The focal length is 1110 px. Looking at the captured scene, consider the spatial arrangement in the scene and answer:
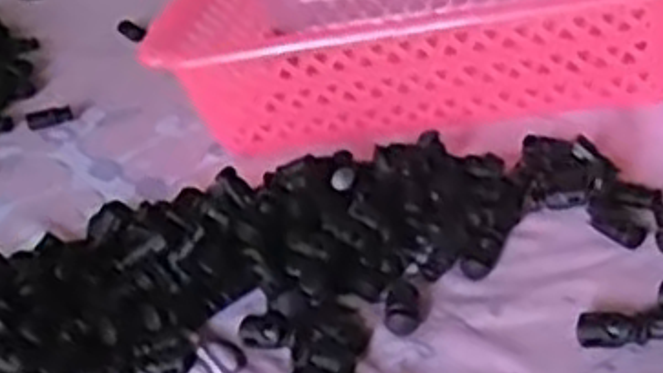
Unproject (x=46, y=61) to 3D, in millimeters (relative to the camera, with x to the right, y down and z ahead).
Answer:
(-198, -88, 795)

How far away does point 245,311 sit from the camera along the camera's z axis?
0.500 m

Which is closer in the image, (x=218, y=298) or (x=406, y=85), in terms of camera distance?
(x=218, y=298)

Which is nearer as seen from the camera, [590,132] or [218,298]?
[218,298]

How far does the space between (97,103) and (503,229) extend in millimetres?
315

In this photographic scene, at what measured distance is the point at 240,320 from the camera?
49.2 centimetres

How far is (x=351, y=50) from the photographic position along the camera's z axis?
22.17 inches

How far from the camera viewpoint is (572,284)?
46.9cm

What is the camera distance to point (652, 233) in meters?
0.483

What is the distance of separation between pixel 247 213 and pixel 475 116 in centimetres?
14.3

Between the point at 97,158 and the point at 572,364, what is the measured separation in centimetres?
33.1

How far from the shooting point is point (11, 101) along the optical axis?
0.725 metres

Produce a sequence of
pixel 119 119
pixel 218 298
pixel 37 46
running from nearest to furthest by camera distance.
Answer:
pixel 218 298 → pixel 119 119 → pixel 37 46

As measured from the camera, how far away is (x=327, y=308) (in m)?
0.483

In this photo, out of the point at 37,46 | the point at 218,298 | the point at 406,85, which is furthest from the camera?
the point at 37,46

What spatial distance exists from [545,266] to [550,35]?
12.3 centimetres

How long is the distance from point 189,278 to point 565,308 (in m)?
0.164

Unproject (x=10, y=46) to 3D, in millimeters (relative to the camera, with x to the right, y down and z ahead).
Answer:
(-223, -98, 797)

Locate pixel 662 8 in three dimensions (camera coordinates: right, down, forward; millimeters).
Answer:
(160, -86, 522)

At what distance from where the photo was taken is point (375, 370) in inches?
17.52

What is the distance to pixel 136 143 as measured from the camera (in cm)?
66.1

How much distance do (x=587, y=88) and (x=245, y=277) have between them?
0.201m

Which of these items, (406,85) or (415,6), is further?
(415,6)
